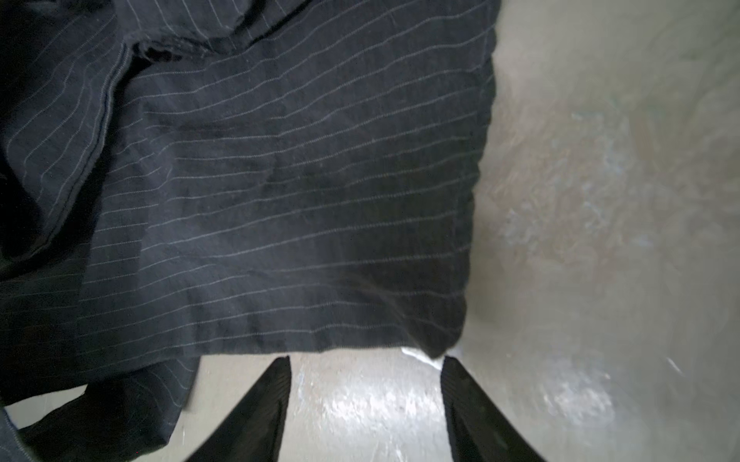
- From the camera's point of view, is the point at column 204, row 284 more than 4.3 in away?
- yes
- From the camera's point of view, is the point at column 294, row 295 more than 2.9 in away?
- yes
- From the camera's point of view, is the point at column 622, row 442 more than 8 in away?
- no
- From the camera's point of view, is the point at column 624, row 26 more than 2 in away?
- yes
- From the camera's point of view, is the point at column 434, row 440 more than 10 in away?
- no
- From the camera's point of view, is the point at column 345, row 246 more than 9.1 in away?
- no
